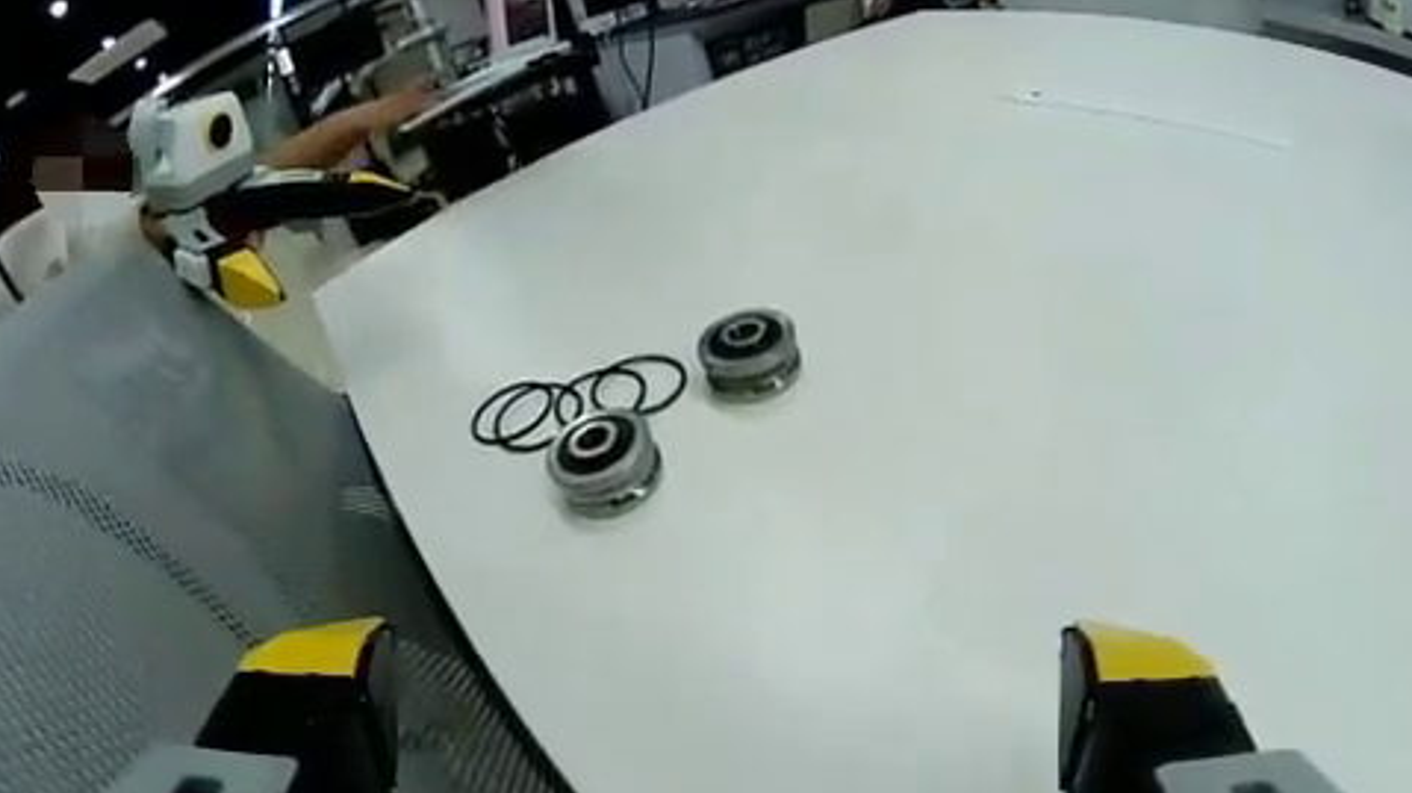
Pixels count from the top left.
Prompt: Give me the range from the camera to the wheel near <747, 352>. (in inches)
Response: 9.8 in

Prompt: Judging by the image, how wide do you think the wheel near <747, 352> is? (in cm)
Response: 3.9 cm

